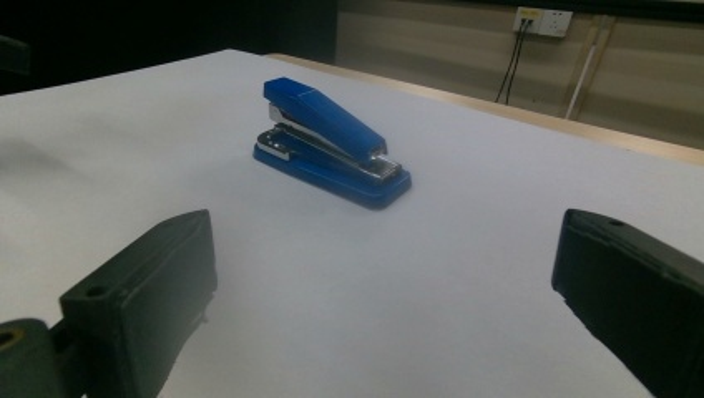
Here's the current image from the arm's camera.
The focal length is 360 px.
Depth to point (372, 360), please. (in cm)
15.7 cm or so.

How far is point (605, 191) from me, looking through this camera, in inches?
I'd say 10.6 in.

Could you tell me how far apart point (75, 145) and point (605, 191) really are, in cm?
44.5 cm

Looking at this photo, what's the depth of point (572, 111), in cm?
Around 131.7 cm.

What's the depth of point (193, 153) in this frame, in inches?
Somewhere near 12.3 in.

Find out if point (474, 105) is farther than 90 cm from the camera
no

